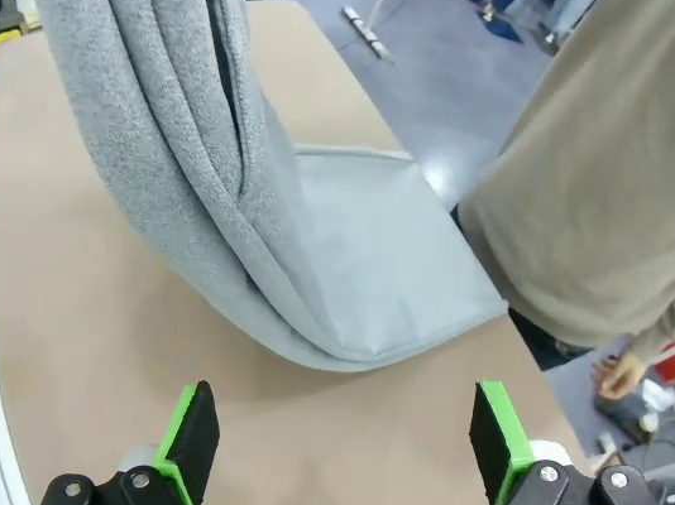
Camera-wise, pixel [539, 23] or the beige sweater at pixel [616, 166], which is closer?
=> The beige sweater at pixel [616, 166]
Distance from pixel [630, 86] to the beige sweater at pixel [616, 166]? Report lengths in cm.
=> 9.0cm
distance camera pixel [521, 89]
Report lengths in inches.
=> 103.3in
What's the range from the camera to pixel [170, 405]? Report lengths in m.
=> 0.402m
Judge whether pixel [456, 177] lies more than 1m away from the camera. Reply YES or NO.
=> YES
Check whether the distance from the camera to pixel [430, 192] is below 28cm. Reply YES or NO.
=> NO
